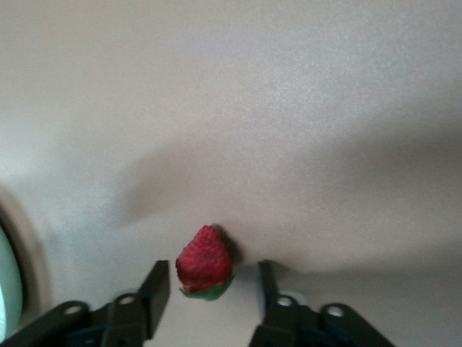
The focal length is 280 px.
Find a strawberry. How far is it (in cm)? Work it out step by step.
Pixel: (204, 265)
Opposite edges: (199, 230), (207, 290)
Size in the image = sqrt((207 - 199)^2 + (290 - 230)^2) = 61 px
Actual size ≈ 3.3 cm
Depth = focal length * actual size / size in the image = 280 * 3.3 / 61 = 15.1 cm
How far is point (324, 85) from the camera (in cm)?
12.6
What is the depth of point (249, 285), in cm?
16.7
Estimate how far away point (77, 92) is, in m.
0.21
